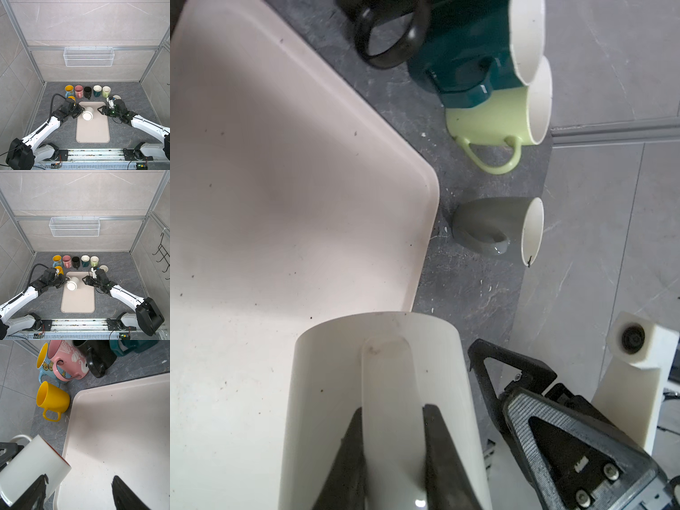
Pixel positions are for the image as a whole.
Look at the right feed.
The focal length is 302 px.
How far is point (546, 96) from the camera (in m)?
0.35
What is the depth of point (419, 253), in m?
0.36
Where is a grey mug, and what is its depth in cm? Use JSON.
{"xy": [494, 224], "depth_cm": 37.0}
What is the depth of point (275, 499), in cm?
25.6
